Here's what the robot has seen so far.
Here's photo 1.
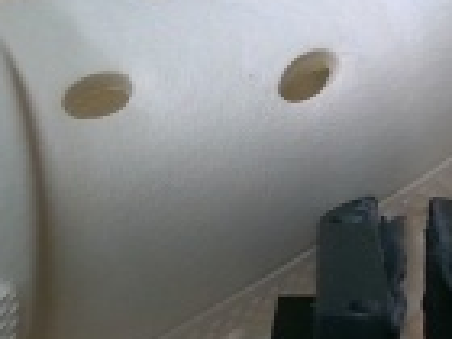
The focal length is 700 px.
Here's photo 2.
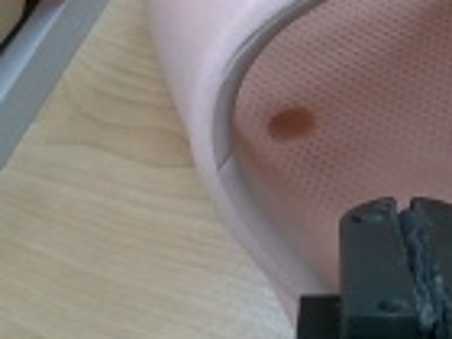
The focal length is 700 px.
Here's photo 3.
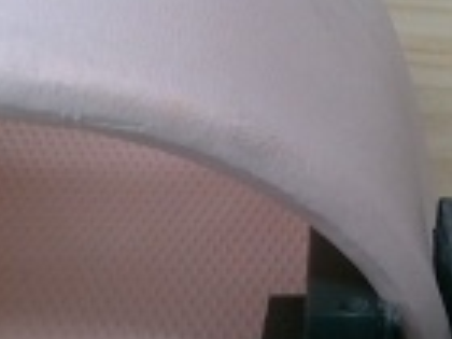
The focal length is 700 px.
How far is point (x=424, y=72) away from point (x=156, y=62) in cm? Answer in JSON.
{"estimate_cm": 14.7}
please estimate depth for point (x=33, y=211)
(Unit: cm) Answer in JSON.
{"estimate_cm": 18.5}
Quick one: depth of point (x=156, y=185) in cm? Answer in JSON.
{"estimate_cm": 18.0}
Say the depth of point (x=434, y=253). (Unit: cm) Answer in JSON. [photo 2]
{"estimate_cm": 8.9}
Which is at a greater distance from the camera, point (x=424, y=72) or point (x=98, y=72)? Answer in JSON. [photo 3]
{"estimate": "point (x=424, y=72)"}
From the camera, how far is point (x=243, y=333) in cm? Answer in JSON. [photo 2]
{"estimate_cm": 15.7}
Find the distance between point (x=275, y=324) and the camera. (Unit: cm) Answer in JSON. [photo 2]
{"estimate_cm": 15.5}
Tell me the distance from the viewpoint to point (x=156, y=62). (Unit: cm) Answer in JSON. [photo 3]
{"estimate_cm": 7.5}
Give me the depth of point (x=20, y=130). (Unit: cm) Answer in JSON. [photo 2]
{"estimate_cm": 20.9}
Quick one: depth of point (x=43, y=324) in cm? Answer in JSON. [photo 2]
{"estimate_cm": 17.7}
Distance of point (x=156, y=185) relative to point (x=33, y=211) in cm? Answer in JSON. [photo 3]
{"estimate_cm": 3.1}
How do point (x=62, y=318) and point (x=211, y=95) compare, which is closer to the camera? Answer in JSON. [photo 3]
{"estimate": "point (x=211, y=95)"}
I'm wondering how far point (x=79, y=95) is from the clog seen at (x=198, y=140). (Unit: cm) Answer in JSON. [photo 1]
{"estimate_cm": 1.5}
